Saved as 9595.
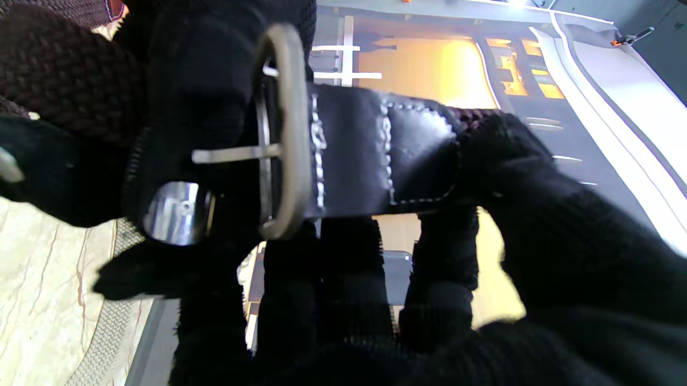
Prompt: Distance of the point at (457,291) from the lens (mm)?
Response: roughly 106 millimeters

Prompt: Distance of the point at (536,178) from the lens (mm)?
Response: roughly 66 millimeters

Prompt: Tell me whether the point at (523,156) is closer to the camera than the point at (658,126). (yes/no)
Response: yes

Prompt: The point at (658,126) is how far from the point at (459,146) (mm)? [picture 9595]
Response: roughly 955 millimeters

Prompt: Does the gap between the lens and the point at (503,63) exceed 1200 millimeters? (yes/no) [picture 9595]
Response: no

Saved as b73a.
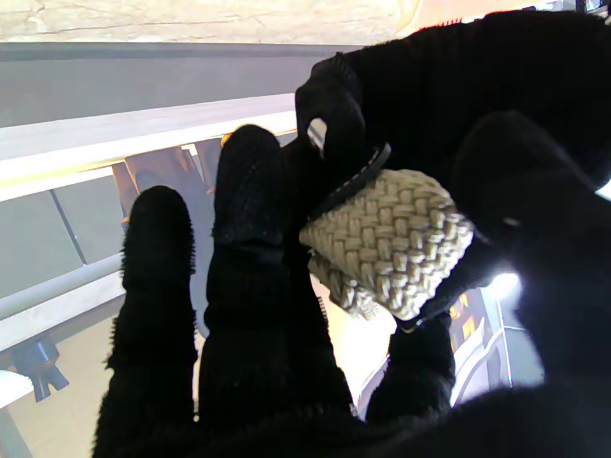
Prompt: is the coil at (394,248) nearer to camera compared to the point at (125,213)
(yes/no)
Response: yes

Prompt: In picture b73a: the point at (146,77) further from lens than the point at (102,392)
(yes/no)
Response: yes

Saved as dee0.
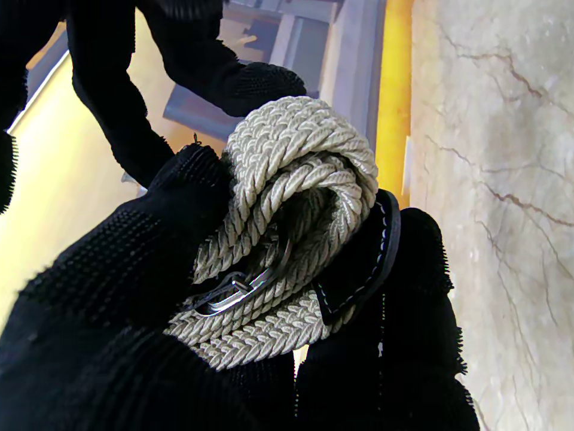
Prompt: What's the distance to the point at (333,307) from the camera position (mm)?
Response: roughly 102 millimeters

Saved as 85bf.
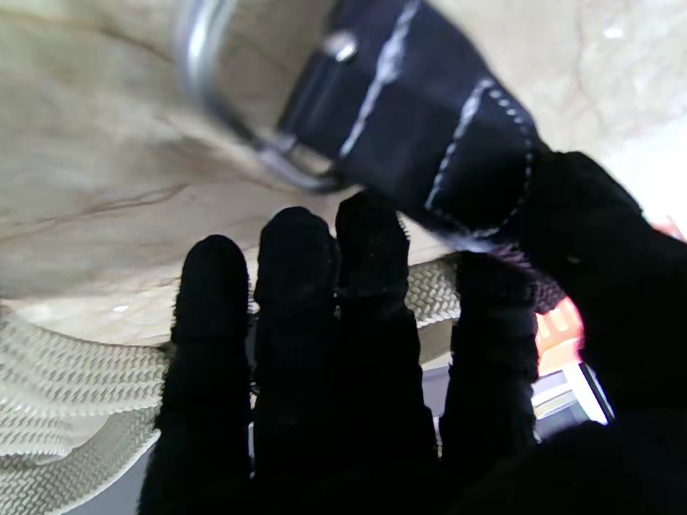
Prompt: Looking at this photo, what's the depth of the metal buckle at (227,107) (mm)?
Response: roughly 89 millimeters

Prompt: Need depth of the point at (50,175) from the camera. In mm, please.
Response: roughly 93 millimeters

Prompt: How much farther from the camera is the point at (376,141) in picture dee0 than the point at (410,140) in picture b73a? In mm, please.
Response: 441 millimeters

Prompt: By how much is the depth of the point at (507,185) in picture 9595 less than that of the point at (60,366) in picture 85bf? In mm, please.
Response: 81 millimeters

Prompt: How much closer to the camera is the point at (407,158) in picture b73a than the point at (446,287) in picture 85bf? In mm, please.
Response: 53 millimeters

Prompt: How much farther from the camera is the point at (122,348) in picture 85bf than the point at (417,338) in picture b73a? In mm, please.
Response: 54 millimeters

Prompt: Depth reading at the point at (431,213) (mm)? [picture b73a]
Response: roughly 97 millimeters

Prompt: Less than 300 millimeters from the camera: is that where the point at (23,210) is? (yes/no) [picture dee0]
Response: no

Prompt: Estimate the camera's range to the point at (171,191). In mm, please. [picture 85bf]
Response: roughly 109 millimeters

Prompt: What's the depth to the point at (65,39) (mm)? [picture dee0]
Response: roughly 577 millimeters

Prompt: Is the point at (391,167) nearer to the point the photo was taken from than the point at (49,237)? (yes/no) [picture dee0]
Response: no

